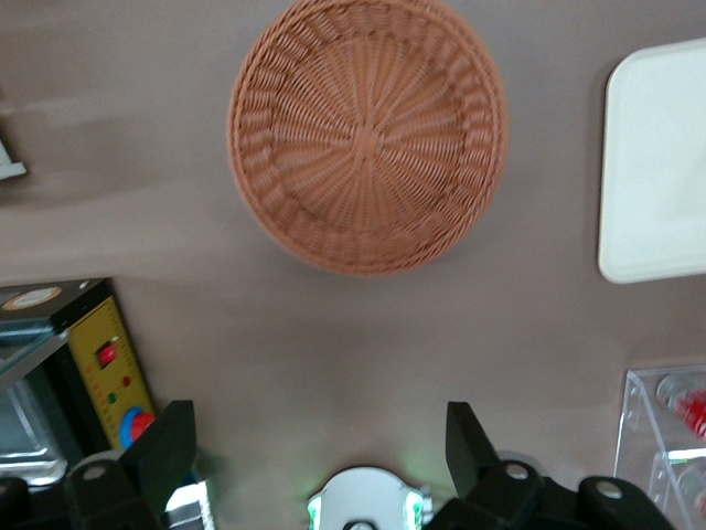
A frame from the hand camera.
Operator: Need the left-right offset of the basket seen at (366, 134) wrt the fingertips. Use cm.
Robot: Something like 2.6 centimeters right.
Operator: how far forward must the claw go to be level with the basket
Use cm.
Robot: About 34.8 centimeters.
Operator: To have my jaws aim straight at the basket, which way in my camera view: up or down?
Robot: It's up.
